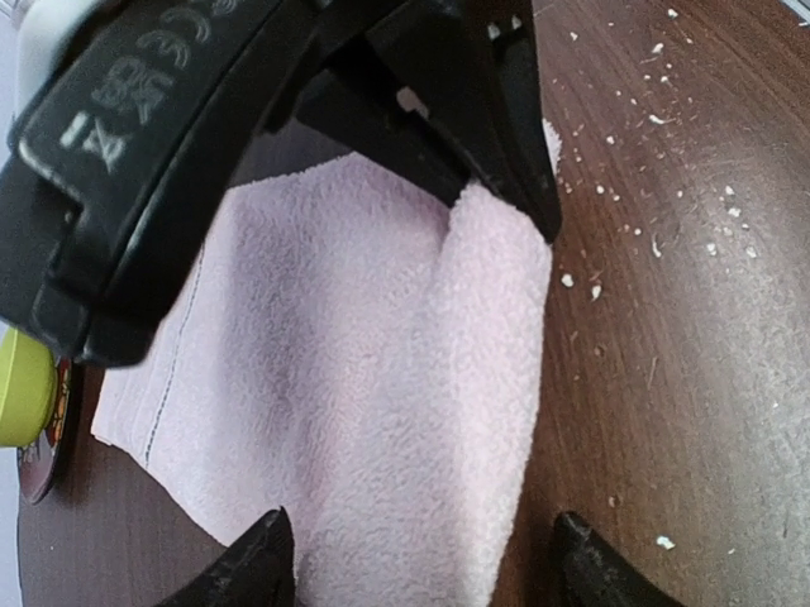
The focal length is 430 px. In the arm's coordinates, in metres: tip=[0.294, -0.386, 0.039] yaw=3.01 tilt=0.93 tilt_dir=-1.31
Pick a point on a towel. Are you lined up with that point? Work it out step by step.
Towel: at (338, 373)
Where the gripper would land if lowered straight down: (420, 536)
Gap right in the image ≈ -0.038 m
Gap up in the image ≈ 0.048 m
Image right, in the arm's axes = (cos(yaw), sin(yaw)) = (cos(3.01), sin(3.01)) = (-0.991, 0.131)
Image up, in the arm's axes = (-sin(yaw), cos(yaw)) = (-0.131, -0.991)
Move = gap right × image right + gap up × image up = -0.038 × (-0.991, 0.131) + 0.048 × (-0.131, -0.991) = (0.031, -0.053) m
Goal = tip + move = (0.294, -0.386) + (0.031, -0.053) = (0.325, -0.439) m
Distance to move = √(0.031² + (-0.053)²) = 0.061 m
Lined up (within 0.02 m)? 0.061 ≥ 0.02, so no
